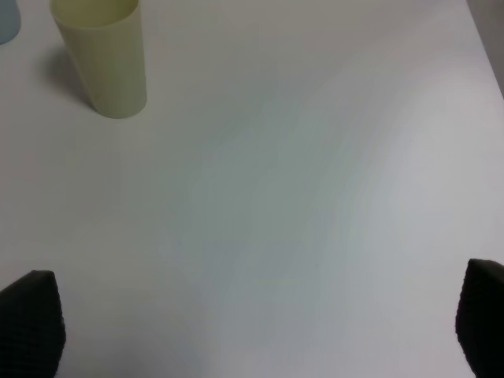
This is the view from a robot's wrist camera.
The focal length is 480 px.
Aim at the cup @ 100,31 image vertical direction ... Up
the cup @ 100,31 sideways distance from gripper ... Left 11 centimeters
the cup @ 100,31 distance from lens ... 37 centimeters
